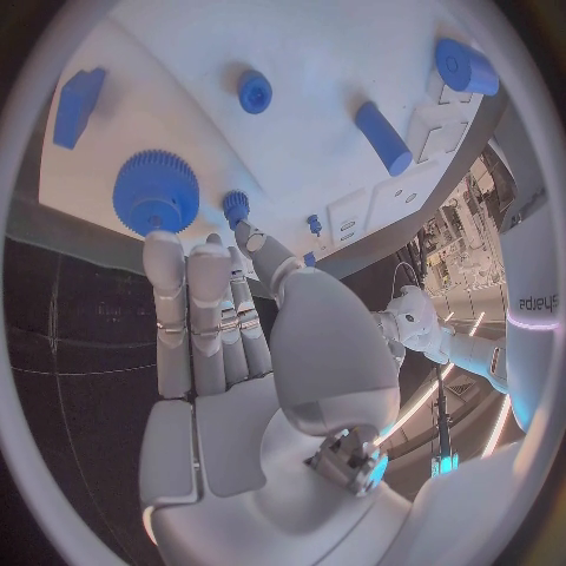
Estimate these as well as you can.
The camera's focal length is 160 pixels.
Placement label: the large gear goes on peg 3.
<question>Estimate how far from the lens the blue gear seen at 157,192 is. Report lengths in mm.</question>
<answer>~71 millimetres</answer>
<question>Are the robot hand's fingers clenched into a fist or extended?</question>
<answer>The fingers are mostly extended rather than clenched into a fist.</answer>
<question>How far does the spot at 219,156 sit from the desk seen at 305,168? Report lengths in mm.</question>
<answer>~62 millimetres</answer>
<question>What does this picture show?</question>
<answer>A grey robotic hand is reaching toward blue gears and other blue parts on a white work surface.</answer>
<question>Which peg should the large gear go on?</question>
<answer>Peg 3.</answer>
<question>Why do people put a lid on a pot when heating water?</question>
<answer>A lid traps heat and steam, so the water boils sooner.</answer>
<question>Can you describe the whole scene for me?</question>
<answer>A grey robotic hand with jointed fingers reaches over a white surface where several blue parts, including toothed gears and cylinders, are set out. To the right there is another robotic arm, with bright strips of light and equipment in the background. The view is rounded, as if through a wide-angle lens.</answer>
